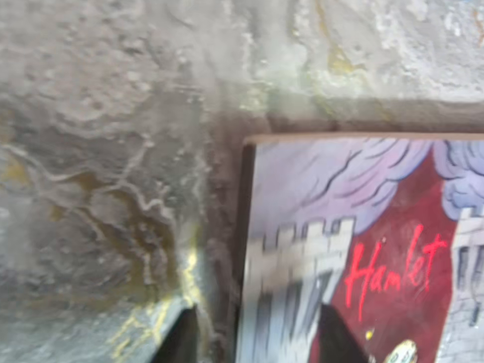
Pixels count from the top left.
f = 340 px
Gripper shoves the book @ (384, 223) sideways, camera view: which way does it go, right or left? Answer in JSON. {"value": "right"}
Say someone nudges the book @ (384, 223) straight away from the middle of the picture. Would it slide left or right? Answer in JSON. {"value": "right"}
